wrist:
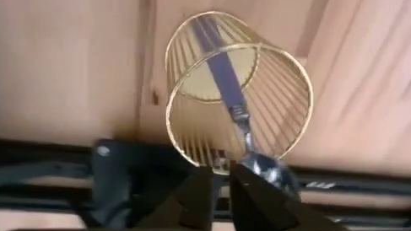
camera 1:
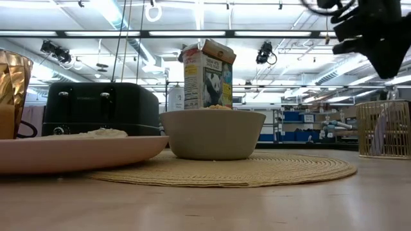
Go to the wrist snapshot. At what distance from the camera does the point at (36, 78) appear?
0.220 m

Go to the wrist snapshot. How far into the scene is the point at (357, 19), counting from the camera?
0.234 m

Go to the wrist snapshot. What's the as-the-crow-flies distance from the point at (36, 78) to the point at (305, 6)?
0.227 m

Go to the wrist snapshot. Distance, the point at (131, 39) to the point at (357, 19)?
0.188 m

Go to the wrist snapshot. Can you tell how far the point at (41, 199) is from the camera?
0.251 m

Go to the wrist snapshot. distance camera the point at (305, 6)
0.224 m

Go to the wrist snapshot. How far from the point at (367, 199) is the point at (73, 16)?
0.377 m

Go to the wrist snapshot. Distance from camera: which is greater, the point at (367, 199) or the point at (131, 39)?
the point at (367, 199)

